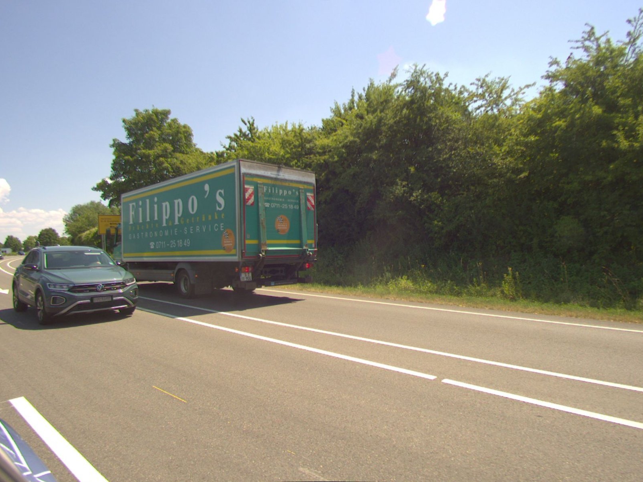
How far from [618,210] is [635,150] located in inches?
76.1

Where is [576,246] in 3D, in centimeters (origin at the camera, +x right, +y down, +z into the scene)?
(751, 15, 1172)

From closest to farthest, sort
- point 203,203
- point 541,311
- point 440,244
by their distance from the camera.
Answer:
point 541,311 < point 203,203 < point 440,244

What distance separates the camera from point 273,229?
8782mm

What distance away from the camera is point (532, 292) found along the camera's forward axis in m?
11.1

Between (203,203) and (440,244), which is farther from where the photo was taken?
(440,244)

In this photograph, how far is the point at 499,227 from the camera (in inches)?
524

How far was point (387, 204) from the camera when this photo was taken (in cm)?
1565

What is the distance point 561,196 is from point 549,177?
1211 millimetres

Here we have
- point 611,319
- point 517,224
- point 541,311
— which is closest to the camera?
point 611,319

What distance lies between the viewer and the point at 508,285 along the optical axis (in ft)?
36.4

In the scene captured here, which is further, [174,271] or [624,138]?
[174,271]

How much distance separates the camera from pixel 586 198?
1156cm

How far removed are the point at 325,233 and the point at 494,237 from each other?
263 inches

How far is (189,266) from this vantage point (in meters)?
11.8

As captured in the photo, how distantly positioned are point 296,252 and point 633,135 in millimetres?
10179

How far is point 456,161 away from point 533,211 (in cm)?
395

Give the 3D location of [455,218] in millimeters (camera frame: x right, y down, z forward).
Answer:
(4902, -802, 14611)

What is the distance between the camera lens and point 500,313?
8484 mm

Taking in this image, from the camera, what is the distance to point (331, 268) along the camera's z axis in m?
10.2

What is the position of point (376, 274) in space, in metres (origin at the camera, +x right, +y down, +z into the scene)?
(2.00, 1.18, 14.49)

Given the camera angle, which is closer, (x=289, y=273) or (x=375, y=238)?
(x=289, y=273)

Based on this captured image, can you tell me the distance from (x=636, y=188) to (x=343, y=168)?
10.0m
